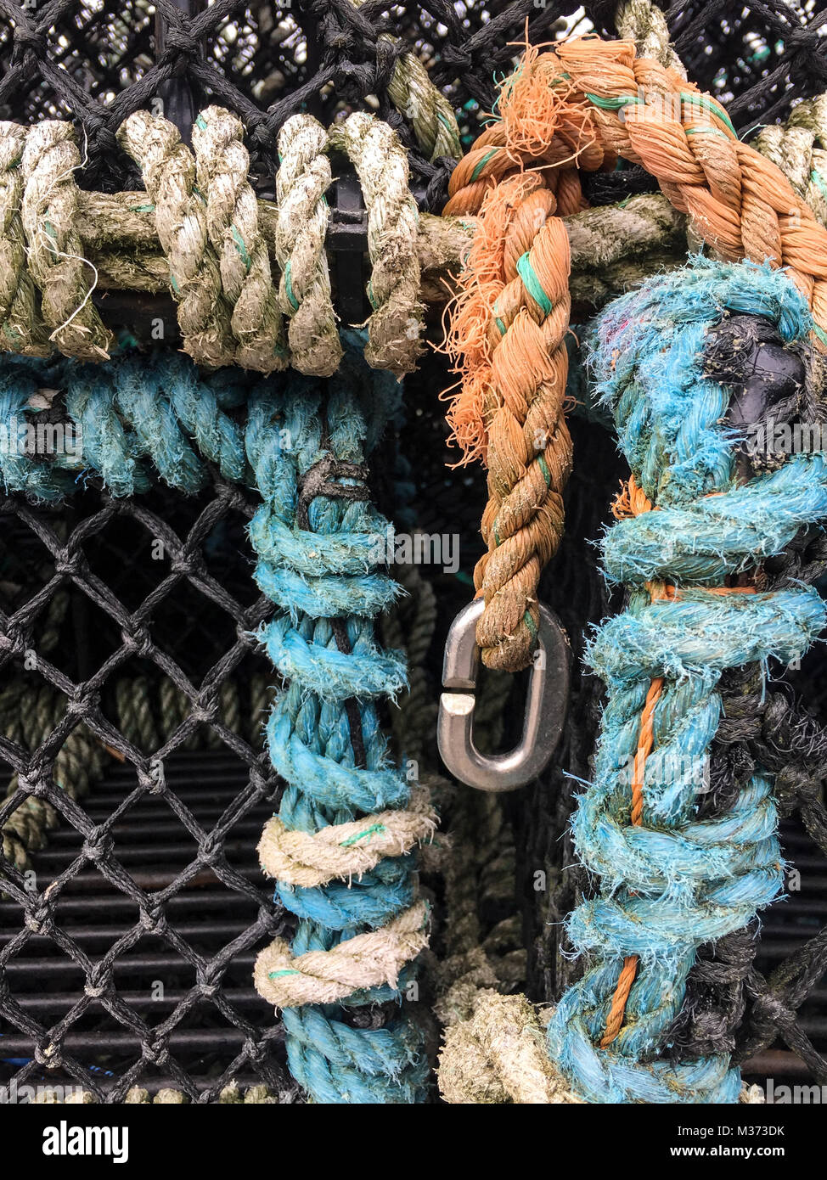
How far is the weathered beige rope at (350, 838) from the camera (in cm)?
38.1
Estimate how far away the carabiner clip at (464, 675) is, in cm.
36.5
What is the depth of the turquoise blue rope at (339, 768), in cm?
38.6
